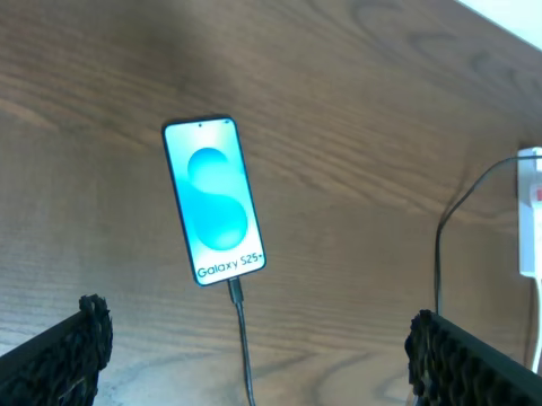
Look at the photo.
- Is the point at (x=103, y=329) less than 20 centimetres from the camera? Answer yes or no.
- Yes.
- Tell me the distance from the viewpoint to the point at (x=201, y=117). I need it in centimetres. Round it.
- 37 centimetres.
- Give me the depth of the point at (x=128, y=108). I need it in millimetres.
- 334 millimetres.
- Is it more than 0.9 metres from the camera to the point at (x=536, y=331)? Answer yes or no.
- No.
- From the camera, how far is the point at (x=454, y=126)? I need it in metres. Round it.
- 0.54 metres.
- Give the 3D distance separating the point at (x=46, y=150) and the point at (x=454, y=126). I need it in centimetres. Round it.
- 52 centimetres.
